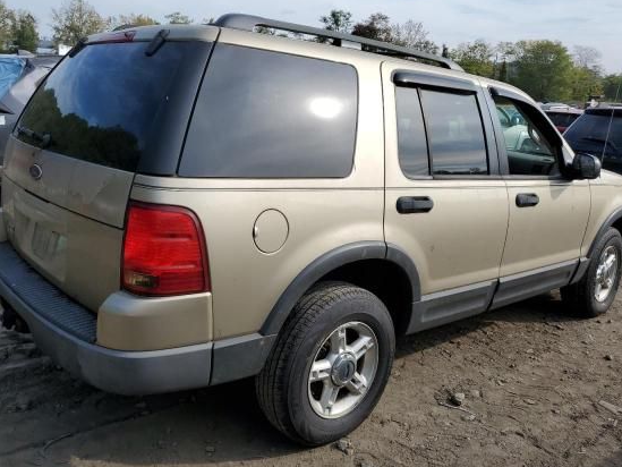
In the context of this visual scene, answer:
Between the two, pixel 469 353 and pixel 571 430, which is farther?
pixel 469 353

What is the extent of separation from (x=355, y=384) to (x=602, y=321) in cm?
304

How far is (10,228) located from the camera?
3.20 metres

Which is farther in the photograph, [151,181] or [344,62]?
[344,62]

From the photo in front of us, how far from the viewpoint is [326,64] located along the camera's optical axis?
2756 mm

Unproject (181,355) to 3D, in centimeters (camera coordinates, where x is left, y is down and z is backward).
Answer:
(50, 47, -232)

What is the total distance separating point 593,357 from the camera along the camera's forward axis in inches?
169

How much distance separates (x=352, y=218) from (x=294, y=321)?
1.78 feet

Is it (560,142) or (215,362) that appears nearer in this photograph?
(215,362)

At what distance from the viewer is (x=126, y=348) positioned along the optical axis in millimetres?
2257

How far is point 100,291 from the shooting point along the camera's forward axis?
243 cm

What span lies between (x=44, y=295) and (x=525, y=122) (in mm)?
3334

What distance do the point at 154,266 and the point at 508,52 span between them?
8021 cm

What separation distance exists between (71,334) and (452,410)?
211 cm

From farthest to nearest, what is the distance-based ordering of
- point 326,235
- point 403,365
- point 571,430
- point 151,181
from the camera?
1. point 403,365
2. point 571,430
3. point 326,235
4. point 151,181

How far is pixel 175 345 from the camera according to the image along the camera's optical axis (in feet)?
7.56

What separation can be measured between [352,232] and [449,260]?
2.71 feet

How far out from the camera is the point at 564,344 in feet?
14.8

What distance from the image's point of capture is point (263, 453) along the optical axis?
9.38 ft

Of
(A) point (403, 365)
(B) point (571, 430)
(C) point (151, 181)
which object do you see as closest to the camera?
(C) point (151, 181)

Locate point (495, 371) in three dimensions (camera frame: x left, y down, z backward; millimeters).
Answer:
(-1214, 905, -3945)

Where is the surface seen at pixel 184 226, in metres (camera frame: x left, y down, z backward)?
(0.48, -0.03, -2.24)

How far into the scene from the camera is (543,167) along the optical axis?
4.19 m
